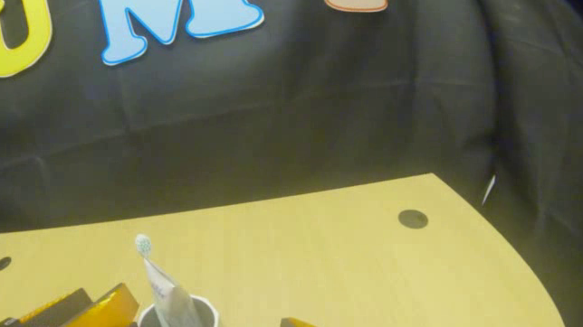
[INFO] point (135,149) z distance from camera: 593 millimeters.
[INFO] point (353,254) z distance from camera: 419 millimeters.
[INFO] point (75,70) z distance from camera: 507 millimeters.
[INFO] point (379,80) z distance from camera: 606 millimeters.
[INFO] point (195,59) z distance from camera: 543 millimeters.
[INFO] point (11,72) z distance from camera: 459 millimeters.
